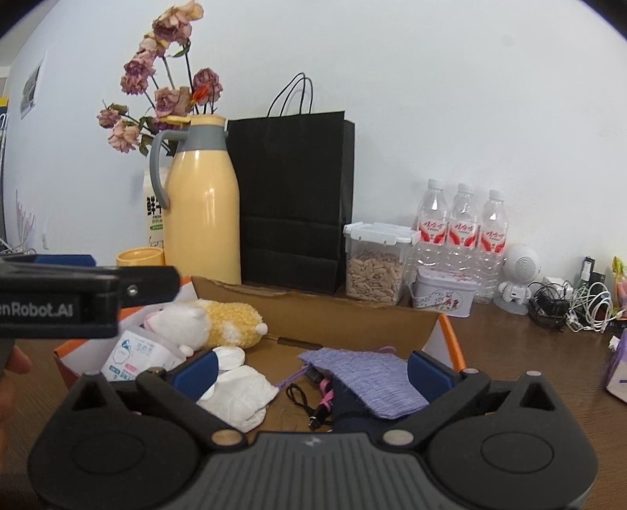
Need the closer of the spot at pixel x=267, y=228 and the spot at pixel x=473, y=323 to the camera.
the spot at pixel x=473, y=323
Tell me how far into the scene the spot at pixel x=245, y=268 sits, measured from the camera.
58.0 centimetres
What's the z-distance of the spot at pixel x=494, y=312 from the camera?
47.8 centimetres
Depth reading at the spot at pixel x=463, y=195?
49.3 centimetres
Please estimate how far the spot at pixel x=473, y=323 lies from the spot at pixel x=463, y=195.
24.3 centimetres
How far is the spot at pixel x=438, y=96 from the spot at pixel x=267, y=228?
44.1 centimetres
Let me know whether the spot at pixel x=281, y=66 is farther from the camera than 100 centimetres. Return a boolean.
false
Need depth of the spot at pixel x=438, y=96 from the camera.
45.9 centimetres
